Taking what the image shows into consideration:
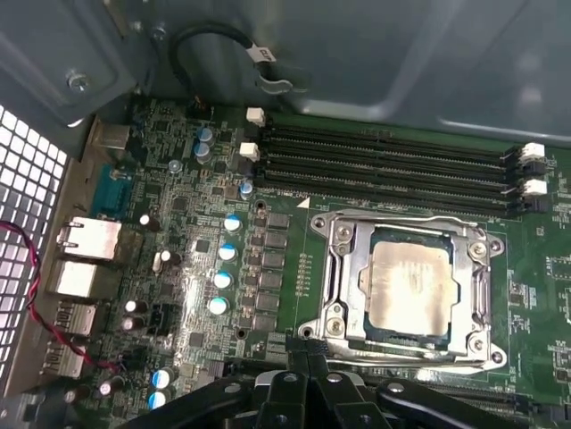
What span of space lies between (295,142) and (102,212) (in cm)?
11.0

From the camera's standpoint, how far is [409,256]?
178mm

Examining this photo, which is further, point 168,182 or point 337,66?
point 168,182

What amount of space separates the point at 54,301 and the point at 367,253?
0.488ft

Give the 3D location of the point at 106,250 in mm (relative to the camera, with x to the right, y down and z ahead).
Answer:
(-78, 14, 155)

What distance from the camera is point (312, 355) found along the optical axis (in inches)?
5.38

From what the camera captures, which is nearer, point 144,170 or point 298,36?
point 298,36

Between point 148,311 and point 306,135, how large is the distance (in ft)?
0.410

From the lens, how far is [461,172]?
19.5 centimetres

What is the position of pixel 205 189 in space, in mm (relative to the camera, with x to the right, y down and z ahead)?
(-43, -16, 194)

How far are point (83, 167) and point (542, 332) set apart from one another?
0.242 metres

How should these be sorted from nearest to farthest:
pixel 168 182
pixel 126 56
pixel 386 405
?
pixel 386 405 < pixel 126 56 < pixel 168 182

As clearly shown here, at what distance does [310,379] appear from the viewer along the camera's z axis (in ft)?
0.378

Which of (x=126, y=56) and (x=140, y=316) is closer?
(x=126, y=56)

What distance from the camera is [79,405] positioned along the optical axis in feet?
0.544

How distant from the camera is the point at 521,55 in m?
0.145

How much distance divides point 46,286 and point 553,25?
22.7cm

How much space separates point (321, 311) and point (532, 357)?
108 mm

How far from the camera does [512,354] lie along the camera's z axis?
175 millimetres

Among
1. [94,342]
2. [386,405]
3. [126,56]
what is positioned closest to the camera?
[386,405]

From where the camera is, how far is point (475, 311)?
174 millimetres

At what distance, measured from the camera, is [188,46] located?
163 mm

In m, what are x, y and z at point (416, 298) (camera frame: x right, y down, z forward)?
(0.065, 0.038, 0.173)
